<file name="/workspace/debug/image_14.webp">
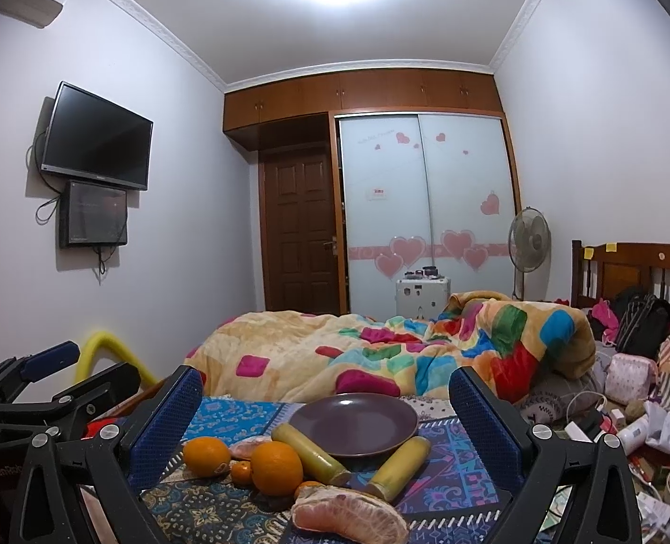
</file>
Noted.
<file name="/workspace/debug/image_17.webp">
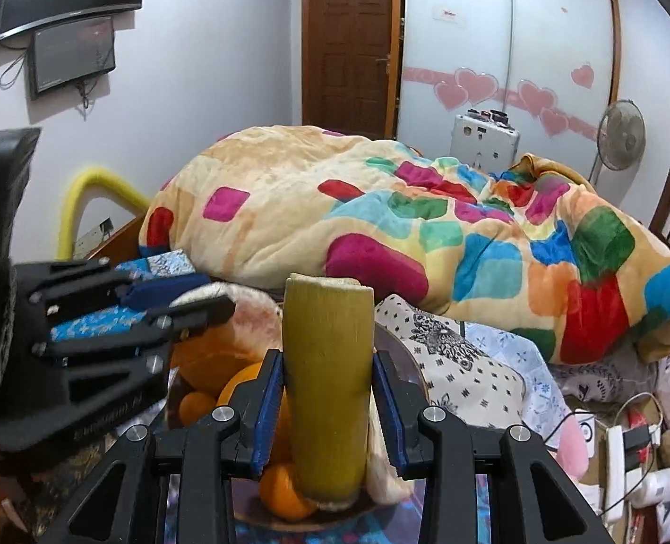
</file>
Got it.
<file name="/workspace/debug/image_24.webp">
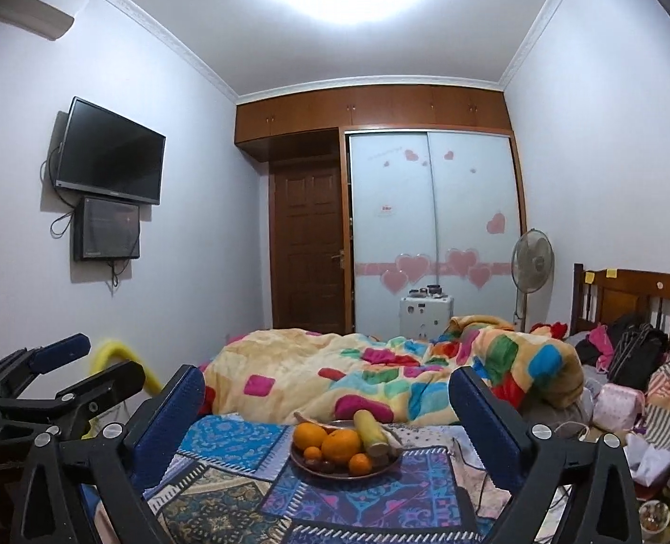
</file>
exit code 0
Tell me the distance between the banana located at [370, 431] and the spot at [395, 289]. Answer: 77.0 inches
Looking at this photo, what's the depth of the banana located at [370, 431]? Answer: 16.1 inches
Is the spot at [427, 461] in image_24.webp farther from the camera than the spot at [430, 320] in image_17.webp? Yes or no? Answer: Yes
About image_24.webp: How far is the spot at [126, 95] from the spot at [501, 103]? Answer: 113.9 inches
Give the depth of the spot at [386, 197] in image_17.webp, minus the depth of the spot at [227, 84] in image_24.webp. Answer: -63.4 inches
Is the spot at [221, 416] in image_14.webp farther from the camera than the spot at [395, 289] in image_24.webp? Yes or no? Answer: No
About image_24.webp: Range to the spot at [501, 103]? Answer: 80.2 inches
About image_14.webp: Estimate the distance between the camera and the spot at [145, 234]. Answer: 57.3 inches
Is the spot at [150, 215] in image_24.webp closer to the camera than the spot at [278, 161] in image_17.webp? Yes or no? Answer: No
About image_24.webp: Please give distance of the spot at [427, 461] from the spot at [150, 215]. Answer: 70.3 inches
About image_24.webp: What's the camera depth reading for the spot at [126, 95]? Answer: 43.8 inches
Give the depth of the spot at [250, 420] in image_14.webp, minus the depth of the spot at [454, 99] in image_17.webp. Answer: -42.3 inches
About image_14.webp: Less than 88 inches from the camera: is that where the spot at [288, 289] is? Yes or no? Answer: No
